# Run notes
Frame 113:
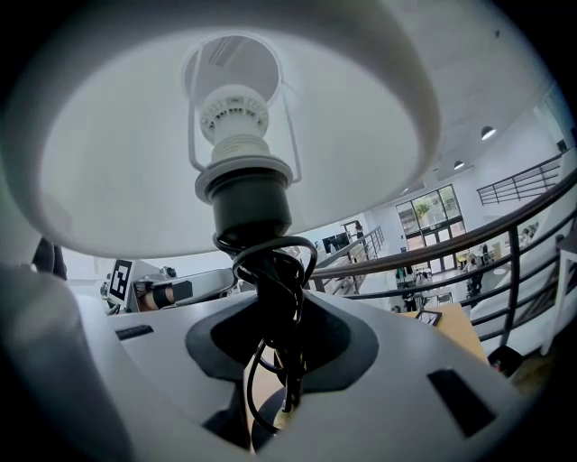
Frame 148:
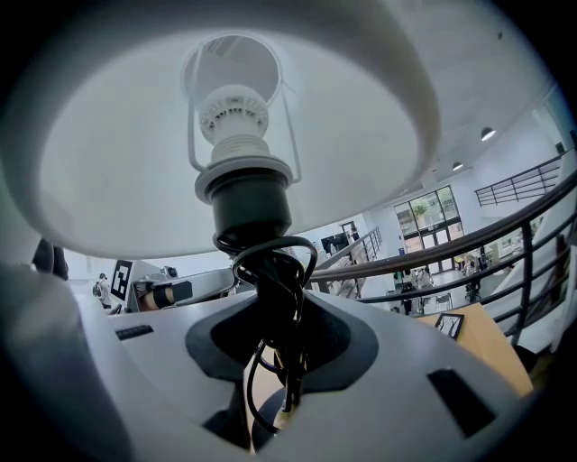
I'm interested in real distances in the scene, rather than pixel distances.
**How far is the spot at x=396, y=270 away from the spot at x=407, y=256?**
about 9.9 centimetres

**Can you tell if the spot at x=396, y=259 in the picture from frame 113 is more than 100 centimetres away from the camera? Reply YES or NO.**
NO

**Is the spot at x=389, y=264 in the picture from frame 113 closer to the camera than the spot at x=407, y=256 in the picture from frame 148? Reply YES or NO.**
NO

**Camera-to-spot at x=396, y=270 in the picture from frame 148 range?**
about 62.8 centimetres

